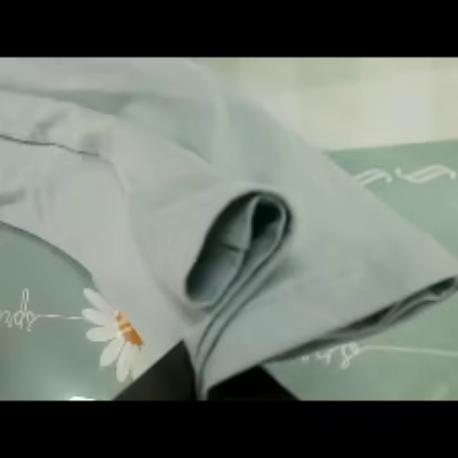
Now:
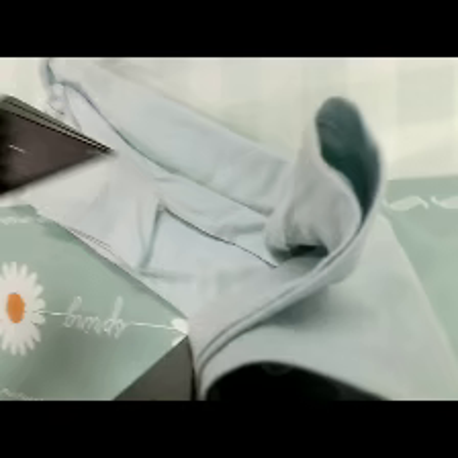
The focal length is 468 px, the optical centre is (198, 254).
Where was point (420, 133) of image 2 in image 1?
[313, 105]
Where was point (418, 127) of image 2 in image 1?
[311, 98]
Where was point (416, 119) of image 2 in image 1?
[308, 88]
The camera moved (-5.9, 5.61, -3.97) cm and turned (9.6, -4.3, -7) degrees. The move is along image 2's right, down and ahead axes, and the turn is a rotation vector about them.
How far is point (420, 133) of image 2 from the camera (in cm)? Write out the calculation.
In image 1: (313, 105)
Lens distortion: small
Without the rotation = (313, 105) rotated by (-9.6, 4.3, 7) degrees = (359, 202)
Shift in y = 202 - 133 = 69 px
Pixels from centre = 202 - 254 = -52 px
Depth = (focal length · move down - pixels from centre · move ahead) / shift = (468 · 5.61 - (-52) · (-3.97)) / 69 = (2625.48 - 206.44) / 69 = 2419.04 / 69 = 35.1 cm
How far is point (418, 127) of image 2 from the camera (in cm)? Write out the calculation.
In image 1: (311, 98)
Lens distortion: small
Without the rotation = (311, 98) rotated by (-9.6, 4.3, 7) degrees = (357, 195)
Shift in y = 195 - 127 = 68 px
Pixels from centre = 195 - 254 = -59 px
Depth = (focal length · move down - pixels from centre · move ahead) / shift = (468 · 5.61 - (-59) · (-3.97)) / 68 = (2625.48 - 234.23) / 68 = 2391.25 / 68 = 35.2 cm
